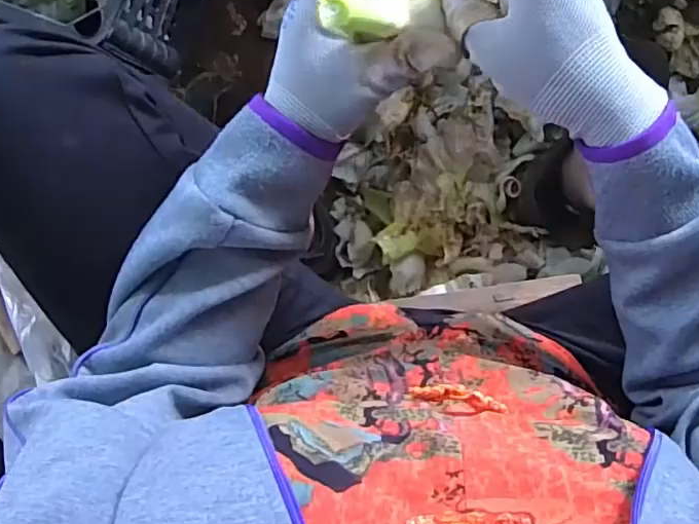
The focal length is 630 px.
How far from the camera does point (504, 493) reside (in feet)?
0.812

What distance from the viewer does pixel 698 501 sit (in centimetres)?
22.9

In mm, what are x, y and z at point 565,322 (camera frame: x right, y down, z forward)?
(163, 50, 463)

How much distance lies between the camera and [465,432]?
0.280m

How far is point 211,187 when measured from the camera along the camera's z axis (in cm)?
34.3

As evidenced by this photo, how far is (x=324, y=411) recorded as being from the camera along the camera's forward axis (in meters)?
0.302

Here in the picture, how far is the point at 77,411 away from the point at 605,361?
0.340 meters

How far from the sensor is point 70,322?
17.43 inches

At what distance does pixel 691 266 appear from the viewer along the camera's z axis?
30.7 cm

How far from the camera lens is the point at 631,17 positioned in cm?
70.0

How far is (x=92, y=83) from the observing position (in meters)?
0.359

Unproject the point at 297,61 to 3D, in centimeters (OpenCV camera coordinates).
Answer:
(-2.9, -10.8, 33.1)

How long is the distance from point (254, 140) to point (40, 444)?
20.5cm

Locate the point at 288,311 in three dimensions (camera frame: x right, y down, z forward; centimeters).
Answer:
(-4.5, 3.7, 46.8)
